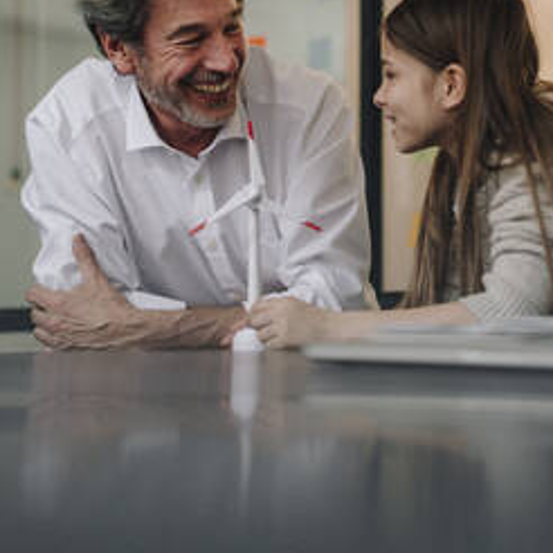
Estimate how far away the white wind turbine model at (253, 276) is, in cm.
164.2
